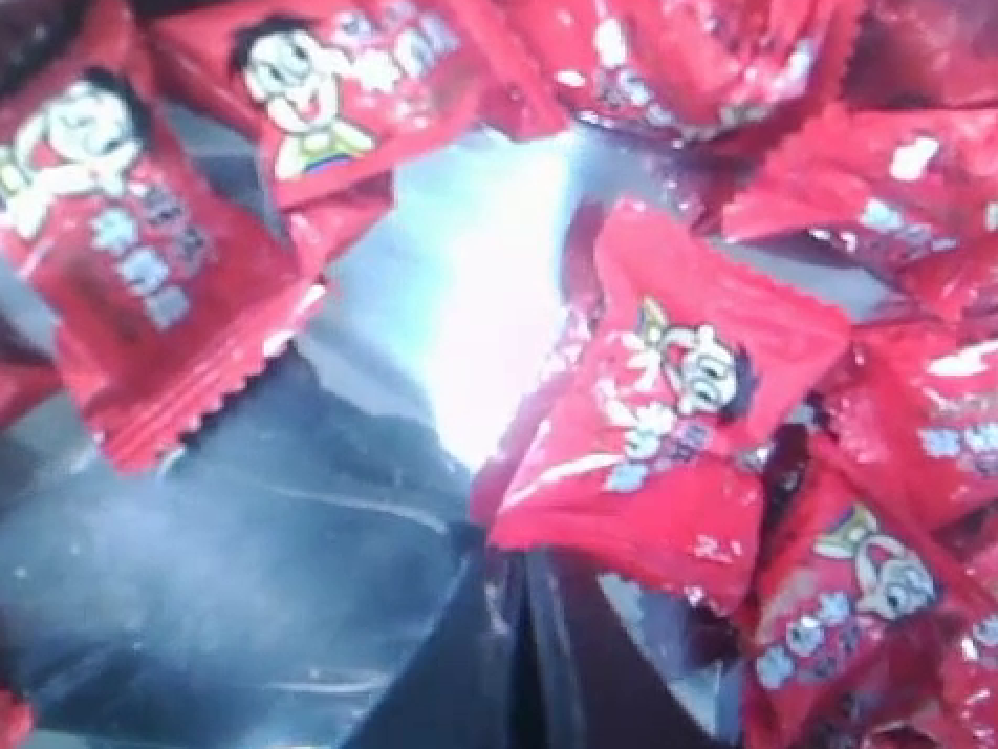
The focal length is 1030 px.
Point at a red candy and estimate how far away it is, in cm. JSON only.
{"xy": [175, 296], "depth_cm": 10.0}
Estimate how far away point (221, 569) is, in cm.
11.4
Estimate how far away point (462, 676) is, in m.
0.09
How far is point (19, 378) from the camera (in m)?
0.10
